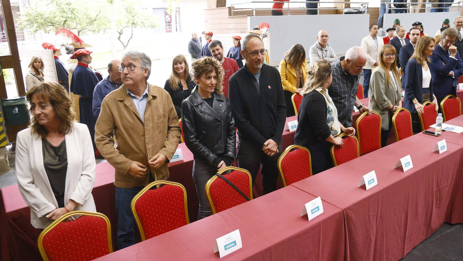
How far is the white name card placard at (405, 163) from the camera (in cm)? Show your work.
Opposite edges: (394, 168), (411, 160)
Physical size ~ 14.0 cm
Size in the image = sqrt((411 - 394)**2 + (168 - 160)**2) = 19 px
Focal length ~ 310 px
Distance = focal length * physical size / size in the image = 310 * 14.0 / 19 = 228.4 cm
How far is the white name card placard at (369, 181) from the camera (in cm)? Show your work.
Opposite edges: (358, 187), (376, 176)
Physical size ~ 13.9 cm
Size in the image = sqrt((376 - 358)**2 + (187 - 176)**2) = 21 px
Distance = focal length * physical size / size in the image = 310 * 13.9 / 21 = 205.2 cm
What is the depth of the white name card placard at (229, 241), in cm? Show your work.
Opposite edges: (214, 250), (241, 237)
Physical size ~ 14.5 cm
Size in the image = sqrt((241 - 214)**2 + (250 - 237)**2) = 30 px
Distance = focal length * physical size / size in the image = 310 * 14.5 / 30 = 149.8 cm
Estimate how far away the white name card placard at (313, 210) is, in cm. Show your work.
Opposite edges: (300, 216), (322, 204)
Physical size ~ 14.2 cm
Size in the image = sqrt((322 - 300)**2 + (216 - 204)**2) = 25 px
Distance = focal length * physical size / size in the image = 310 * 14.2 / 25 = 176.1 cm
